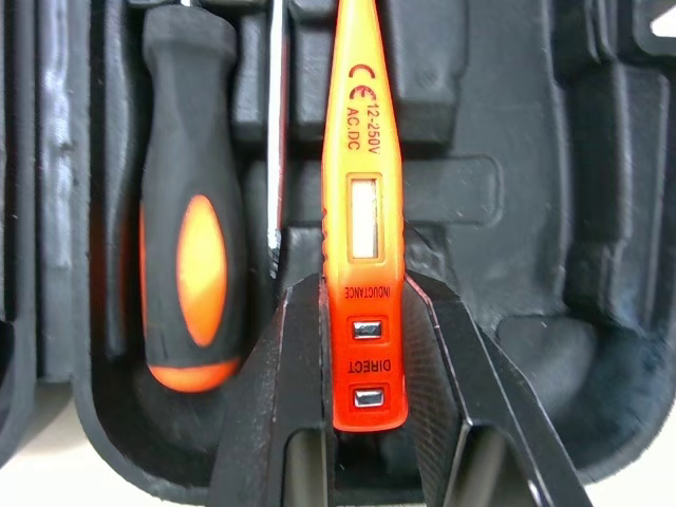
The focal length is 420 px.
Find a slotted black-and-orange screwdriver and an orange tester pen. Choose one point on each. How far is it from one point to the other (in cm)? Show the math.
Slotted black-and-orange screwdriver: at (189, 264), depth ≈ 9.9 cm
Orange tester pen: at (361, 210), depth ≈ 9.3 cm
Gap in the image plane ≈ 4.3 cm
Depth gap = 9.9 − 9.3 = 0.6 cm
Straight-line distance = √(gap in the image plane² + depth gap²) = √(4.3² + 0.6²) = 4.3 cm
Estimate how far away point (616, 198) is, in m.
0.110
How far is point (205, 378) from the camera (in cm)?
10.1
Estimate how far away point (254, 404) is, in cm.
6.0
